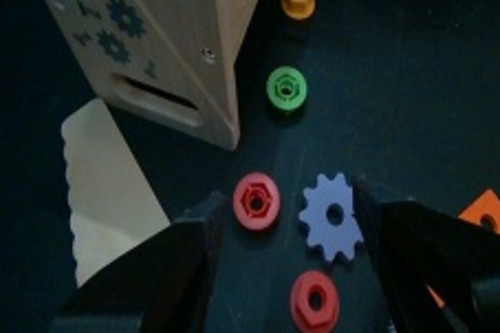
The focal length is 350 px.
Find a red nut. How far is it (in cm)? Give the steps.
Pixel: (313, 301)
Endpoints: (291, 304), (338, 304)
Size in the image = 338 - 291 = 47 px
Real size ≈ 2.8 cm
Distance from the camera = focal length * real size / size in the image = 350 * 2.8 / 47 = 20.9 cm
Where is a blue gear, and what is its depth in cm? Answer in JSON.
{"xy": [329, 221], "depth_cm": 23.9}
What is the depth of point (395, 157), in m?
0.259
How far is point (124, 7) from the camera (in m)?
0.183
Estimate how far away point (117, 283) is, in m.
0.073
